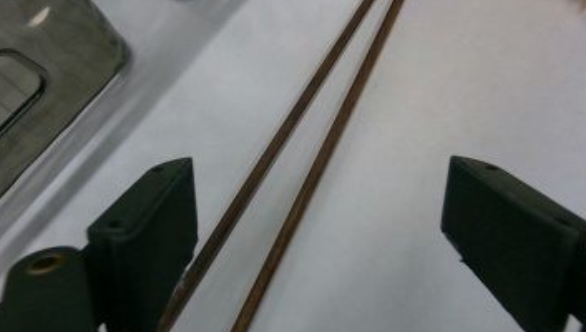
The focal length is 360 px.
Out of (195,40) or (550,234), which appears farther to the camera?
(195,40)

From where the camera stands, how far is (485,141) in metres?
0.174

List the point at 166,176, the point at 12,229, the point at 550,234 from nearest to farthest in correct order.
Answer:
the point at 550,234 < the point at 166,176 < the point at 12,229

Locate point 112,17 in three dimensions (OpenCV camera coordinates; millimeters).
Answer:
(-93, -76, 181)

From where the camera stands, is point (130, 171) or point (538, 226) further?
point (130, 171)

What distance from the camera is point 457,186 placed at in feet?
0.300

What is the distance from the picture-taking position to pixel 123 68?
0.177 m

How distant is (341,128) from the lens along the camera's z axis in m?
0.174

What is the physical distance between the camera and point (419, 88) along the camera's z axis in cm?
17.8

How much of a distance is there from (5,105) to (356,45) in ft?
0.499

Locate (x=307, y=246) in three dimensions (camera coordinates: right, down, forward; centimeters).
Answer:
(0.7, 3.7, 16.6)

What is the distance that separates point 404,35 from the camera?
0.182 meters

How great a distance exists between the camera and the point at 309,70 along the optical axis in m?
0.178

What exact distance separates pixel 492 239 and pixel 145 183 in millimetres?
79

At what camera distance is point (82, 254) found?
2.59 inches

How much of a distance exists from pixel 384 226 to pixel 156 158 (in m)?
0.111

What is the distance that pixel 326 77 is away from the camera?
178 mm

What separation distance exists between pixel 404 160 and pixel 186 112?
0.353 ft

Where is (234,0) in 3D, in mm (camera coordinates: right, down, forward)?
(-30, -86, 183)

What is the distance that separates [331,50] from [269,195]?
7.8cm

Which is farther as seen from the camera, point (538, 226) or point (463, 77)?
point (463, 77)

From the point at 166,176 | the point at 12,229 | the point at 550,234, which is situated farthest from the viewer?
the point at 12,229

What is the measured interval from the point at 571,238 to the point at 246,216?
0.127m
